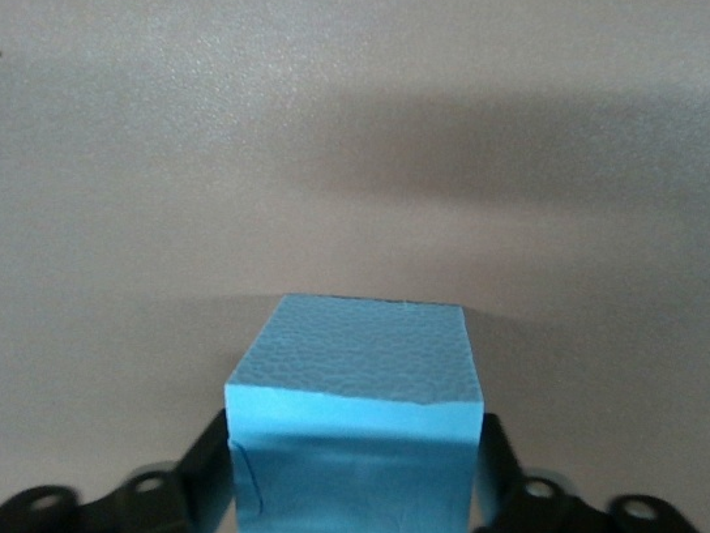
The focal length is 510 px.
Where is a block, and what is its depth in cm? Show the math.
Location: (353, 397)
Endpoints: (229, 431), (479, 431)
Size in pixels = 479 - 229 = 250 px
True size ~ 5.7 cm
Depth = focal length * true size / size in pixels = 510 * 5.7 / 250 = 11.6 cm
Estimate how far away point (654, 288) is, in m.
0.162
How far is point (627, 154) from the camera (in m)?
0.152
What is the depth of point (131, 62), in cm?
14.9
